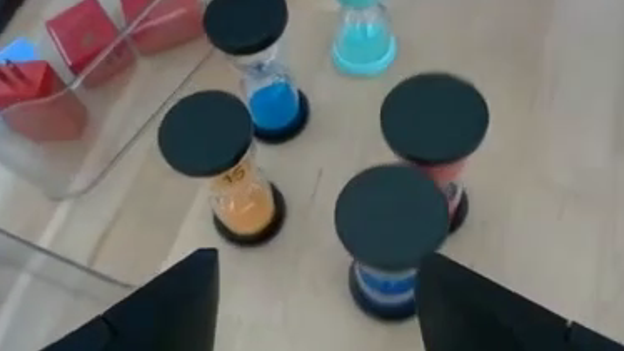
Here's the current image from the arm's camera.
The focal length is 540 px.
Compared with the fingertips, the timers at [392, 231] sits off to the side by four centimetres to the right.
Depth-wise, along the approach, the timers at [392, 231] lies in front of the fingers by ten centimetres.
